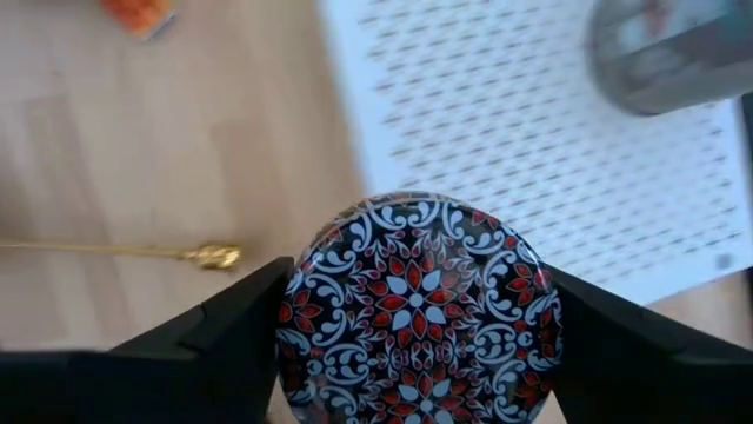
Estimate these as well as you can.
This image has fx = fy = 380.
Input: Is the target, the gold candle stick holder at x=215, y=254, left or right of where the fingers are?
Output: Left
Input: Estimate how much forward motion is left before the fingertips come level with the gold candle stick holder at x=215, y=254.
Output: 18 cm
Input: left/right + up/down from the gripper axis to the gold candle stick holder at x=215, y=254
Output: 14 cm to the left, then 9 cm down
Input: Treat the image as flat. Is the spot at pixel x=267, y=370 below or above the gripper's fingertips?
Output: Below
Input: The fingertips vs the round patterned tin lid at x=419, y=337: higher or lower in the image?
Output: Higher
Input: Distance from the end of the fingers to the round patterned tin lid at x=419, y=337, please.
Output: 3 cm
